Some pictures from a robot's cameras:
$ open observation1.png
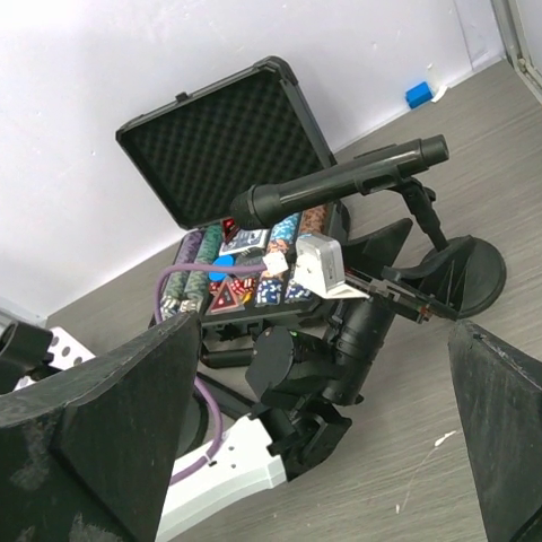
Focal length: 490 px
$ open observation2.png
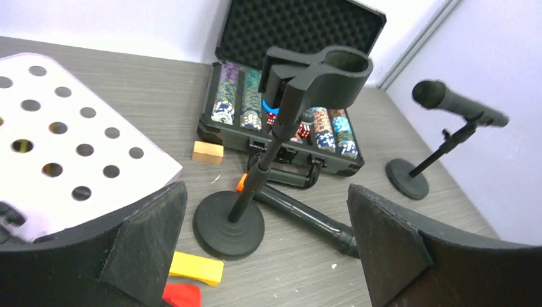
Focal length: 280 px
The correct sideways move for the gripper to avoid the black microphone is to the left.
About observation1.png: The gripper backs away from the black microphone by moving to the left.
